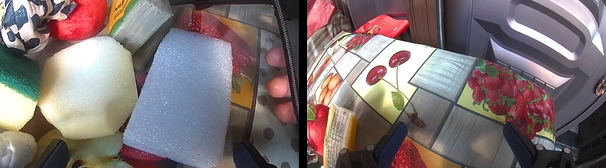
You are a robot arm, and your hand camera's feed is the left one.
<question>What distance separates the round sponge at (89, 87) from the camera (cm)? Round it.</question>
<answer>Approximately 11 centimeters.</answer>
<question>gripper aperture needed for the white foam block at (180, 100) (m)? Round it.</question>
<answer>0.05 meters or so.</answer>
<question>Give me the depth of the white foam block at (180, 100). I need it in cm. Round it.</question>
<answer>10 centimeters, roughly.</answer>
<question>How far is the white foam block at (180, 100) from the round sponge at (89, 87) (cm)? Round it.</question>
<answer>roughly 5 centimeters</answer>
